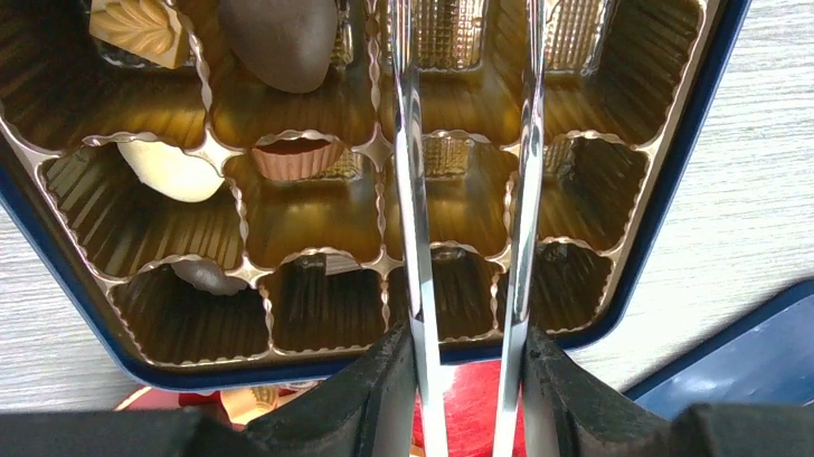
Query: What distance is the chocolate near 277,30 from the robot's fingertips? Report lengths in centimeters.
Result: Around 10 centimeters.
